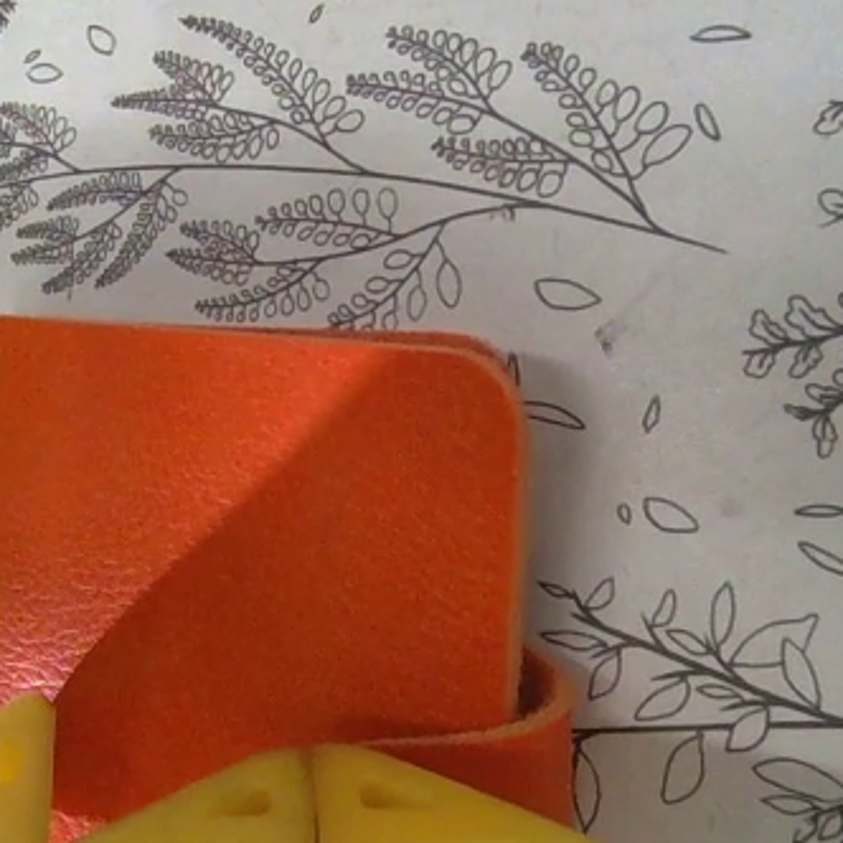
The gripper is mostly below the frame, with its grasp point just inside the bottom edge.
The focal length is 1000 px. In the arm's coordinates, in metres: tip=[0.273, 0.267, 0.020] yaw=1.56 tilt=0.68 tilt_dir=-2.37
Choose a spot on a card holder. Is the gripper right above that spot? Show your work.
Card holder: pixel (250, 531)
Going straight down, the gripper lands at: (373, 766)
Error right in the image ~ -0.005 m
Error up in the image ~ 0.026 m
Image right, in the arm's axes = (cos(yaw), sin(yaw)) = (cos(1.56), sin(1.56)) = (0.011, 1.000)
Image up, in the arm's axes = (-sin(yaw), cos(yaw)) = (-1.000, 0.011)
Move = error right * image right + error up * image up = -0.005 * (0.011, 1.000) + 0.026 * (-1.000, 0.011) = (-0.026, -0.005) m
New position = tip + move = (0.273, 0.267) + (-0.026, -0.005) = (0.247, 0.262) m
Distance to move = sqrt((-0.026)**2 + (-0.005)**2) = 0.026 m
Lined up (within 0.02 m)? 0.026 >= 0.02, so no
